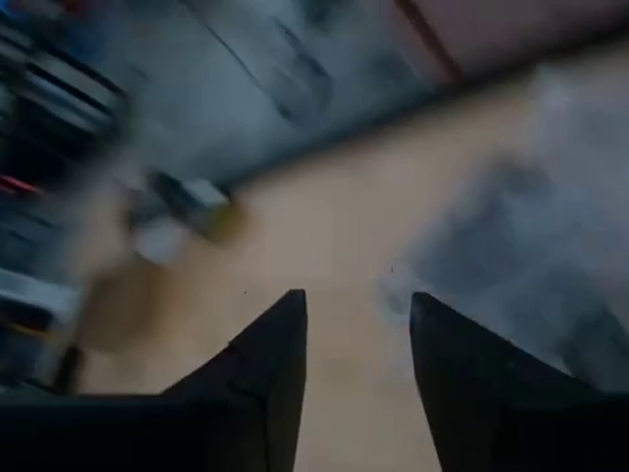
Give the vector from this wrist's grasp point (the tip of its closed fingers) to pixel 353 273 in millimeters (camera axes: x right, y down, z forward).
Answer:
(21, 11, 227)

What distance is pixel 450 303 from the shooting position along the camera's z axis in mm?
237

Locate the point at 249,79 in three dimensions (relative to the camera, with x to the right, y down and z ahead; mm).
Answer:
(-348, -837, 2271)

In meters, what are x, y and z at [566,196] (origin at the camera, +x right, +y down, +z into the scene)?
(0.127, -0.020, 0.214)

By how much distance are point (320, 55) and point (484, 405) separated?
6.667 ft

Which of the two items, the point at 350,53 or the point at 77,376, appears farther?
the point at 350,53

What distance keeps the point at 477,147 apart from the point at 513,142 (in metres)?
0.024

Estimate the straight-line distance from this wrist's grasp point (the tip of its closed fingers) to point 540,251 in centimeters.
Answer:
14.4

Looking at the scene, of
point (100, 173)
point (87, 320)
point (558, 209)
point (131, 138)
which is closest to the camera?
point (558, 209)

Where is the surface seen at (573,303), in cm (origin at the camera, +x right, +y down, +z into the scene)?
(11.7, 3.1, 19.2)

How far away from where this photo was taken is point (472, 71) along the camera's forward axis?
318 mm

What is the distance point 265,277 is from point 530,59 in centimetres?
28.0

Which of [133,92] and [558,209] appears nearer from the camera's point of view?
[558,209]

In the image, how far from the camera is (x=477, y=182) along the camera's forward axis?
0.952 feet

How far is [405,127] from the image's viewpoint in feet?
1.178

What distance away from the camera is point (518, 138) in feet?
0.926

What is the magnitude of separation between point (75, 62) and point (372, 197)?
13.494 ft

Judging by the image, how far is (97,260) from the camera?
59.2 centimetres

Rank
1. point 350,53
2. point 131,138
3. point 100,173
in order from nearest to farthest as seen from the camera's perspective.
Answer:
point 350,53 → point 131,138 → point 100,173

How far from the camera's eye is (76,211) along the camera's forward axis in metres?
3.570

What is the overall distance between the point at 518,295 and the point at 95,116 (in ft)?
13.959

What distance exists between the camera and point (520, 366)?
0.065 m

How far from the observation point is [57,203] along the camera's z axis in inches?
153.23

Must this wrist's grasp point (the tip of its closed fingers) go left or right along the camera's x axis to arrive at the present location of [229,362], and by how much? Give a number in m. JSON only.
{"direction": "left", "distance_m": 0.023}

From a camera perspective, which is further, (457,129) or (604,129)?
(457,129)

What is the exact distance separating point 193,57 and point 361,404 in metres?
3.289

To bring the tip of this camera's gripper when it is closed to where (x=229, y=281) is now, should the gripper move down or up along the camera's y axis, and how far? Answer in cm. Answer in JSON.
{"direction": "down", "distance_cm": 2.9}
